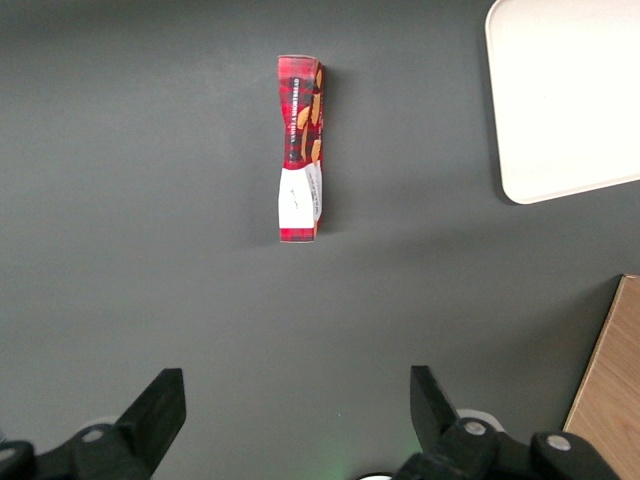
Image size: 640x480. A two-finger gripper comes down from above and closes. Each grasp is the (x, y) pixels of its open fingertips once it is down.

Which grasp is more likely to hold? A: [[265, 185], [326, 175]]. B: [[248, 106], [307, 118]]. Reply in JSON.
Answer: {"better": "A", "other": "off_balance"}

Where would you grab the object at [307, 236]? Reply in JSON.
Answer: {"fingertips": [[269, 160], [325, 159]]}

